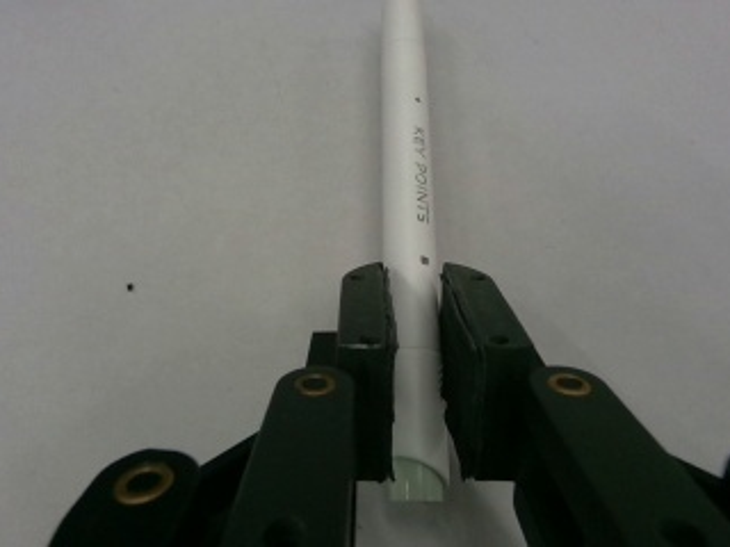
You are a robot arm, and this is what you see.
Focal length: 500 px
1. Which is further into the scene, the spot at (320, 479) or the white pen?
white pen
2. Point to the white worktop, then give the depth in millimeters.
(94, 147), 148 mm
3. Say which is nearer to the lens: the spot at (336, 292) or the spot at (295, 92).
spot at (336, 292)
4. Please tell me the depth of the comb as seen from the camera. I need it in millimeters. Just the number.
not in view
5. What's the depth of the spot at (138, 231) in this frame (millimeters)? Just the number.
134
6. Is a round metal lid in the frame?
no
